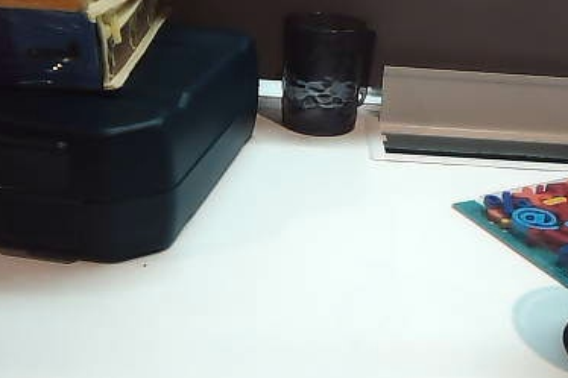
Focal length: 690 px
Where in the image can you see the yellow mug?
I'd need a view that shows the yellow mug, and this one doesn't.

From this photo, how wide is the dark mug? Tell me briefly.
For the dark mug, the width is 9.1 cm.

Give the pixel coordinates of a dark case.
(41, 155)

